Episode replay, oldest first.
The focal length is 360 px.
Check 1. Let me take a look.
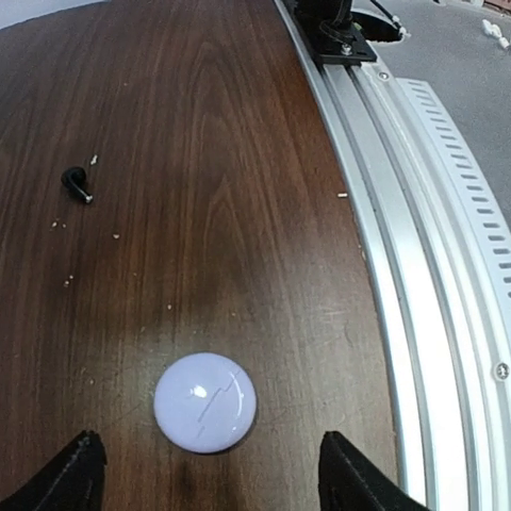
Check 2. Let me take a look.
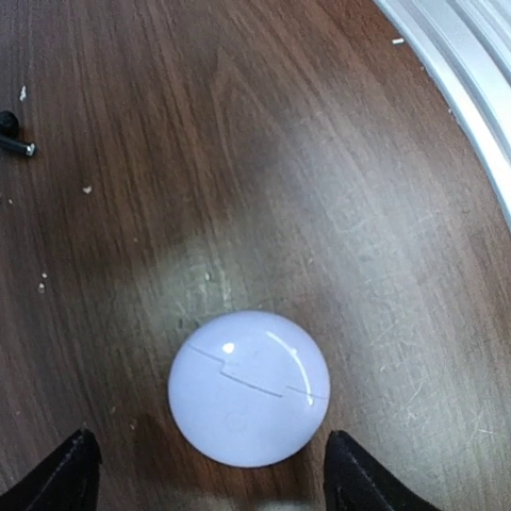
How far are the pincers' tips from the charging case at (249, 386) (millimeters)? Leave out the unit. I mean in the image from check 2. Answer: 22
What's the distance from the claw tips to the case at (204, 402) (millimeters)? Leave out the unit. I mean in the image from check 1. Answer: 65
